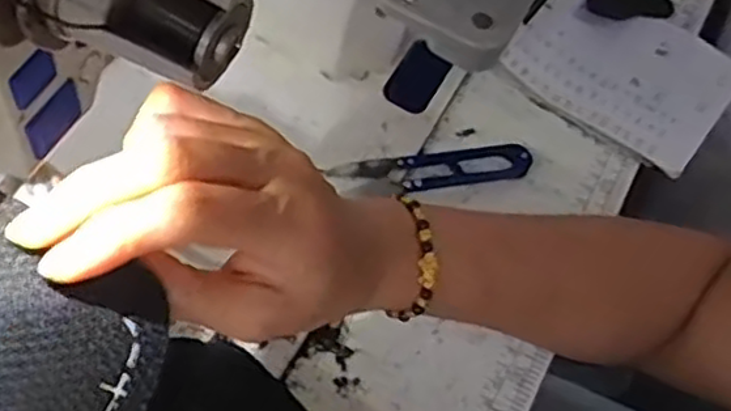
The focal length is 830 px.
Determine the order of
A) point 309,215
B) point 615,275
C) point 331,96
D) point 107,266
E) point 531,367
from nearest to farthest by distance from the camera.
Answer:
point 107,266
point 309,215
point 615,275
point 531,367
point 331,96

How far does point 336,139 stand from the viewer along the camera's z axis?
474 mm

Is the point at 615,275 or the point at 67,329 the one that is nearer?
the point at 67,329

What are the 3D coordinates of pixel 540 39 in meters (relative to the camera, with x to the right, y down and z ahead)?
(0.107, -0.101, 0.507)

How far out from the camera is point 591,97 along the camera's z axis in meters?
0.501

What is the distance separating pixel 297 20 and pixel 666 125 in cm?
22.2

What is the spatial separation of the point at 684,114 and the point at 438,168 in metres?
0.152

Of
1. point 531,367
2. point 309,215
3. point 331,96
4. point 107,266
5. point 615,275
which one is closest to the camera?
point 107,266

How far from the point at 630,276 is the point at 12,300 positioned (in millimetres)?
261

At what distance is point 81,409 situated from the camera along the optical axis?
0.237 meters

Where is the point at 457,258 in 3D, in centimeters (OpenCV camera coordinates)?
(3.7, 2.2, 33.8)

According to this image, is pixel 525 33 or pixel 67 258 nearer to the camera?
pixel 67 258

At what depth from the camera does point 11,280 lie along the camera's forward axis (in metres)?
0.233

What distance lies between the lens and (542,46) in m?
0.505

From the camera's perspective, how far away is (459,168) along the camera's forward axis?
0.471 m

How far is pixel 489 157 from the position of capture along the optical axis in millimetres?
474

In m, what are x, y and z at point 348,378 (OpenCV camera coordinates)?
(-0.009, 0.087, 0.418)

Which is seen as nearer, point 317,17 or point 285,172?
point 285,172

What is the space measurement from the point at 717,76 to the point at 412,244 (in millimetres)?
283

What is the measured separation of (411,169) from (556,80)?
0.109 meters

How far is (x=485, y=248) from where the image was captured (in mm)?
354

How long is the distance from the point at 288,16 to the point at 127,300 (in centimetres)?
26.1

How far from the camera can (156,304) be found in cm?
24.8
